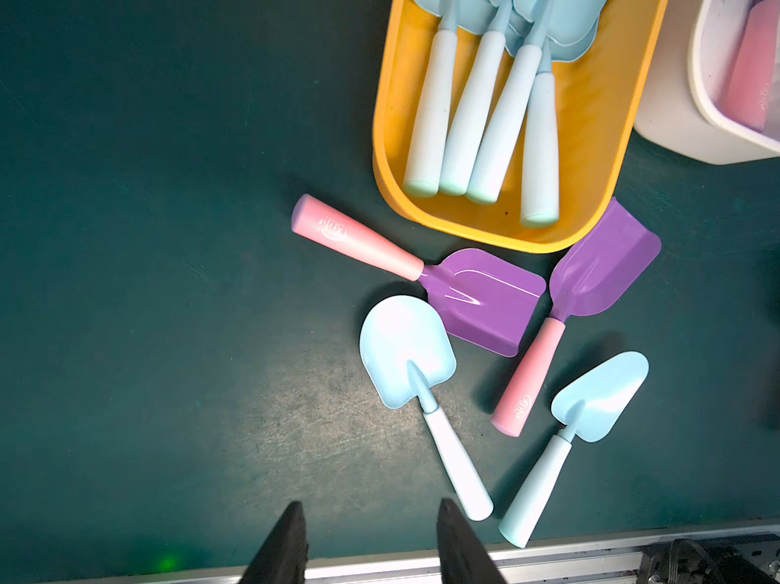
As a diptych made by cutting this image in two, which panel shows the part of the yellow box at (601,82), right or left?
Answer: right
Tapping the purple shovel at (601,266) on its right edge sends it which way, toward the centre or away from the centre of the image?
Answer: toward the centre
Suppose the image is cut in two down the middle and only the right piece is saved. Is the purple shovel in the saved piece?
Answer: yes
